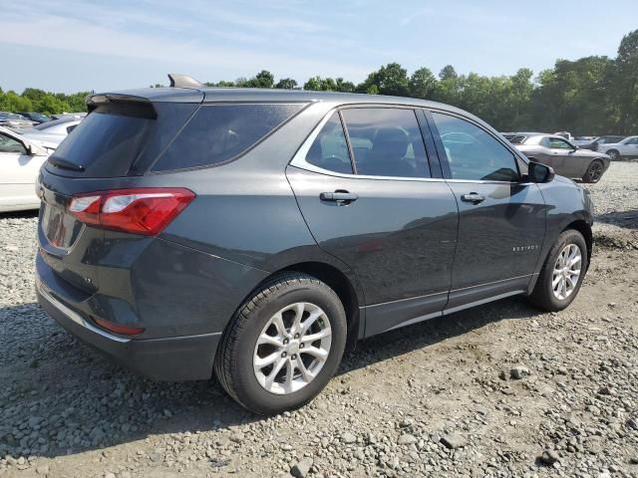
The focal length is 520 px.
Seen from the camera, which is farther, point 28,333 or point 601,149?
point 601,149

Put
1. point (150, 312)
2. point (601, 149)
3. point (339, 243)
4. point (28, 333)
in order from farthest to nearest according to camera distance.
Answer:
point (601, 149) > point (28, 333) > point (339, 243) > point (150, 312)

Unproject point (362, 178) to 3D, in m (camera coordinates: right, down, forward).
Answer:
(0.25, -0.35, 3.03)

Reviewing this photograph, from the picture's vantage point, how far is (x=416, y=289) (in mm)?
3326

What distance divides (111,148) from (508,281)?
3006 mm

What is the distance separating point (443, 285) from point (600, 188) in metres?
12.7

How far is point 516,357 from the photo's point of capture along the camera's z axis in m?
3.72

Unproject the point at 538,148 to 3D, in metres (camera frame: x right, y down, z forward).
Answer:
(6.26, -2.57, 14.77)

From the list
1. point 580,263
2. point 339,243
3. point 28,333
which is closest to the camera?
point 339,243

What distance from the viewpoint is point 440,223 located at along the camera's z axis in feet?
11.0

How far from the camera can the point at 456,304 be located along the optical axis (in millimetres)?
3656

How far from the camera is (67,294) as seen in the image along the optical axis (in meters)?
2.63

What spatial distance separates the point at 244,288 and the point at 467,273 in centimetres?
177

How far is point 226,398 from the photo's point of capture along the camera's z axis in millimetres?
3047

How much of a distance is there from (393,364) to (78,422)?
76.7 inches

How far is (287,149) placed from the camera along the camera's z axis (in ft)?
9.12

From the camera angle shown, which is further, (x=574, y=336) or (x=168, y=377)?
(x=574, y=336)

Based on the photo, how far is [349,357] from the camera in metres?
3.62

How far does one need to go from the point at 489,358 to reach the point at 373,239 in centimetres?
141

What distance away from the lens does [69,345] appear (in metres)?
3.58

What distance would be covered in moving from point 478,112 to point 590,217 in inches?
2849

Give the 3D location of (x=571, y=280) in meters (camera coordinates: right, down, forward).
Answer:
(2.28, 0.37, 4.68)

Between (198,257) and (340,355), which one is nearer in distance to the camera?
(198,257)
